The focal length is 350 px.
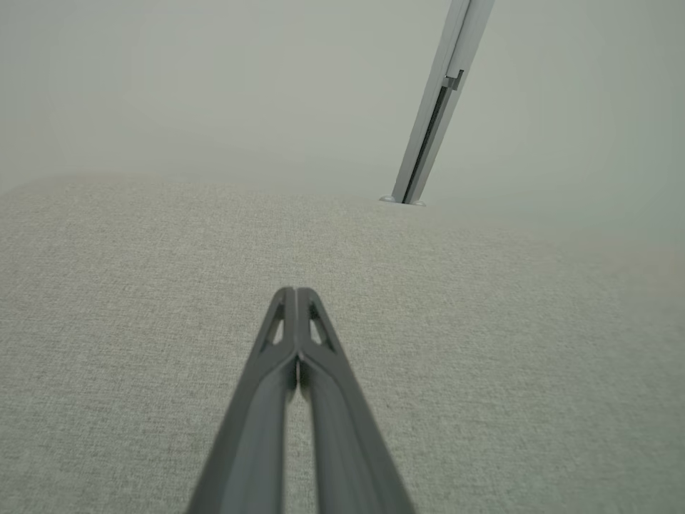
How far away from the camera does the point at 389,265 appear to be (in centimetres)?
32.3

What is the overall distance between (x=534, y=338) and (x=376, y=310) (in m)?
0.12

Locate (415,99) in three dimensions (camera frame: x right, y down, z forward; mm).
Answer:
(141, -306, 709)

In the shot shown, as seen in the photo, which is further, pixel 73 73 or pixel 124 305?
pixel 73 73

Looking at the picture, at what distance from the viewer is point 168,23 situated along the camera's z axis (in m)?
0.59

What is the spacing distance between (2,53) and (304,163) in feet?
1.98

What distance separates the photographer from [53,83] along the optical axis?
2.016 ft

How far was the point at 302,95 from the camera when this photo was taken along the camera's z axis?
681 mm

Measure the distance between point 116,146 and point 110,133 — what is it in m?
0.03

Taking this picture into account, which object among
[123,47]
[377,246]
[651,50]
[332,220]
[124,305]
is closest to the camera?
[124,305]

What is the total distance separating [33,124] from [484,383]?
909mm

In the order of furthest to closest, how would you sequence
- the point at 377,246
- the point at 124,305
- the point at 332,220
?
1. the point at 332,220
2. the point at 377,246
3. the point at 124,305

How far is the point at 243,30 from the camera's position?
61.1 centimetres

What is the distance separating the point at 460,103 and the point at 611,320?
0.53 metres

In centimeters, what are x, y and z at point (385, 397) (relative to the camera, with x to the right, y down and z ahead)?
(2.6, 8.4, 20.9)

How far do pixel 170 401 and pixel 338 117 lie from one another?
647mm

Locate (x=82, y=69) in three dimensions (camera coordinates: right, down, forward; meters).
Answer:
(-0.487, -0.355, 0.609)

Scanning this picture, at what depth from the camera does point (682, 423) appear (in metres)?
0.24

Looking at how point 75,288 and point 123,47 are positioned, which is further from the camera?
point 123,47

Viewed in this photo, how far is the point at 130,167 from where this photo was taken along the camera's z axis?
0.72m

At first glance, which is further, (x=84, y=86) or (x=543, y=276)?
(x=84, y=86)

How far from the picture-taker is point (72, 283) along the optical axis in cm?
23.2

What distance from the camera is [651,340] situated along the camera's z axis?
0.31 m
